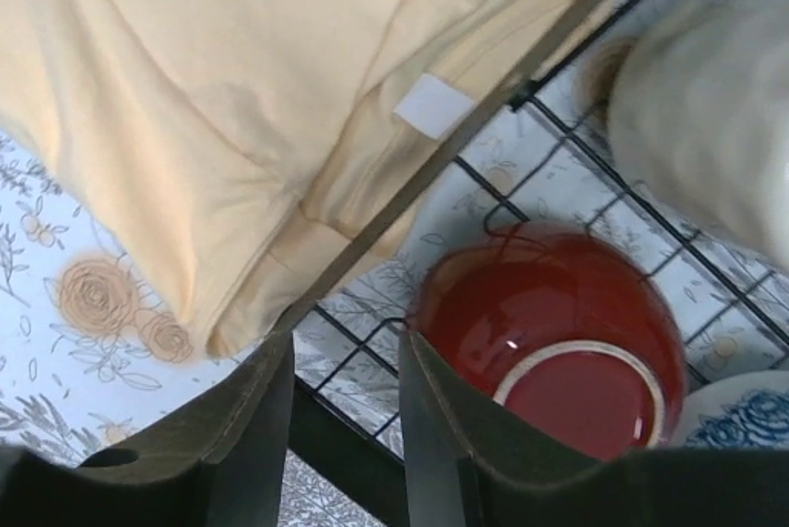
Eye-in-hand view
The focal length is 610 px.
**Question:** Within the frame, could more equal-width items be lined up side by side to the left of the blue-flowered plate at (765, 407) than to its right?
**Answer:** Yes

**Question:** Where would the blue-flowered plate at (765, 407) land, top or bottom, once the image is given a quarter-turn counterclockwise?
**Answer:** Top

